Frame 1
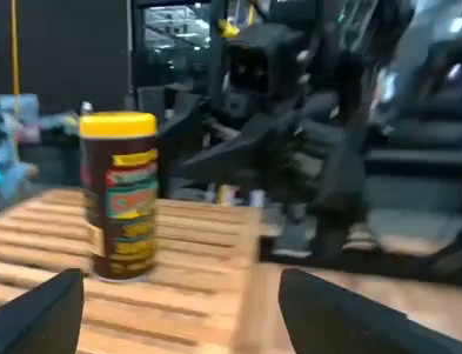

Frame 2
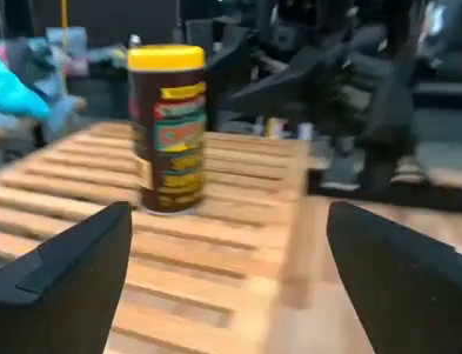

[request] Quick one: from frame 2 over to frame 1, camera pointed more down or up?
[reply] up
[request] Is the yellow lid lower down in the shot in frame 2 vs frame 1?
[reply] no
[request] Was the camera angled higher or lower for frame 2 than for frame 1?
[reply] lower
